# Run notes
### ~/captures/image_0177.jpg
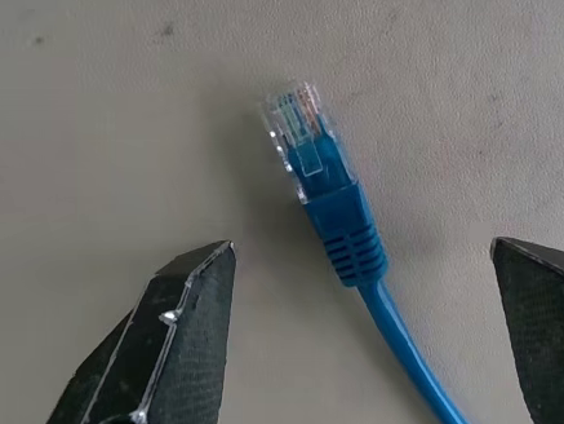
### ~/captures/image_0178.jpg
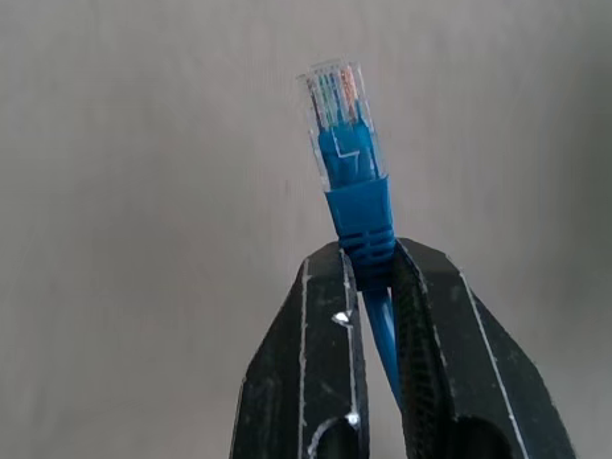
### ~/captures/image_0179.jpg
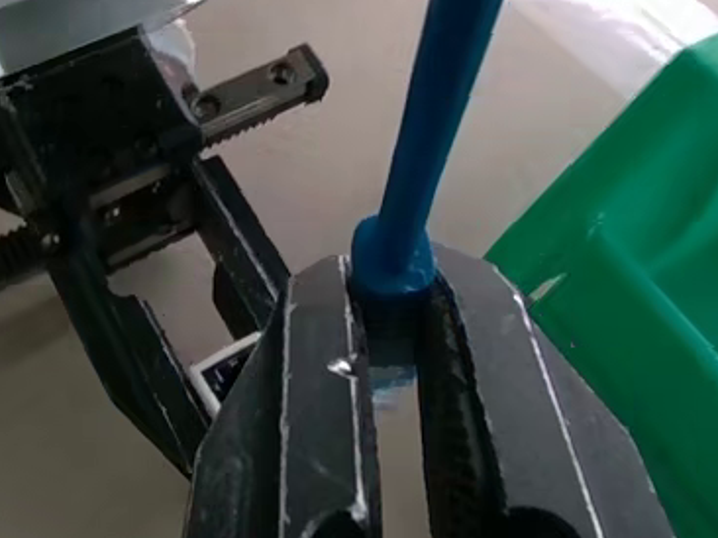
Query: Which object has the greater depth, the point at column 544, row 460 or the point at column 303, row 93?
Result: the point at column 303, row 93
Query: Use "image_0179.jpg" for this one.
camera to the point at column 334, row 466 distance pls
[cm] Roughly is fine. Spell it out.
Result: six centimetres
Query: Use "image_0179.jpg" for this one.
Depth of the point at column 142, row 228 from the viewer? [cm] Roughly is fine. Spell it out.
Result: eighteen centimetres
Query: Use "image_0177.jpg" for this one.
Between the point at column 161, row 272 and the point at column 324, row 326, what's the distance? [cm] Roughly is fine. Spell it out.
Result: four centimetres
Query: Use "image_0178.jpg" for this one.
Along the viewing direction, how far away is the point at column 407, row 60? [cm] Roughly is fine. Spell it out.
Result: twelve centimetres
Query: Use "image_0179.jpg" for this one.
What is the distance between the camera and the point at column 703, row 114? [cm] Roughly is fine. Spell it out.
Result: fifteen centimetres
